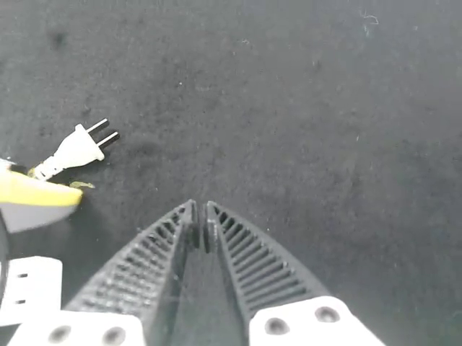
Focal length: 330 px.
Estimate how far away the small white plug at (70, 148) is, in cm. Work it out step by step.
Real size ≈ 2.1 cm
Endpoints: (62, 140), (86, 164)
Apparent size = sqrt((86 - 62)^2 + (164 - 140)^2) = 34 px
Depth = focal length * real size / apparent size = 330 * 2.1 / 34 = 20.4 cm
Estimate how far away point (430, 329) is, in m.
0.157
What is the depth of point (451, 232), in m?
0.175
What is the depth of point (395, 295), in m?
0.164
